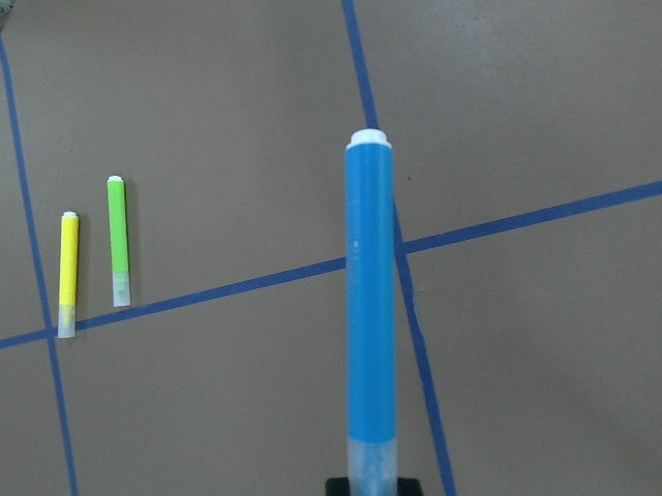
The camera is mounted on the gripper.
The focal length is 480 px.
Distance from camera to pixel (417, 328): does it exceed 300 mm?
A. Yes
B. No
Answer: A
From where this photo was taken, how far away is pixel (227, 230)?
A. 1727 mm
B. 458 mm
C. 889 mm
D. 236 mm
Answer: B
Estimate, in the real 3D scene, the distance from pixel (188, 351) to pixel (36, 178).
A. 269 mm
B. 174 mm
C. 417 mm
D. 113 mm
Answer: A
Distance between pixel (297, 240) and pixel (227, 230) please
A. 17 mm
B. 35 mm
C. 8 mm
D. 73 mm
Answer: D
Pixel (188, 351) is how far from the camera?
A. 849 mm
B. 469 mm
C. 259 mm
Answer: B
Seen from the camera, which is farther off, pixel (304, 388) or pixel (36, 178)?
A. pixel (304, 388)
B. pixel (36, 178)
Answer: B
